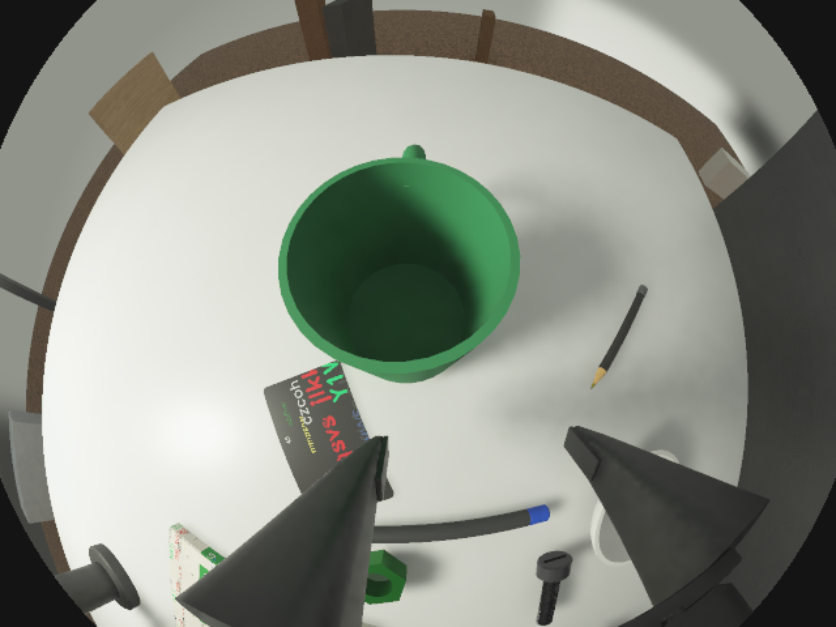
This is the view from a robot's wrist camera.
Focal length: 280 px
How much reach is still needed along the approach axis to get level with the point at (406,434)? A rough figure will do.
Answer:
roughly 39 millimeters
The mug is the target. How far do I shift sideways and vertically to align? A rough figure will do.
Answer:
left by 38 millimeters; up by 68 millimeters
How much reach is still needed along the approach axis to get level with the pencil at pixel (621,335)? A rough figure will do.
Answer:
roughly 57 millimeters
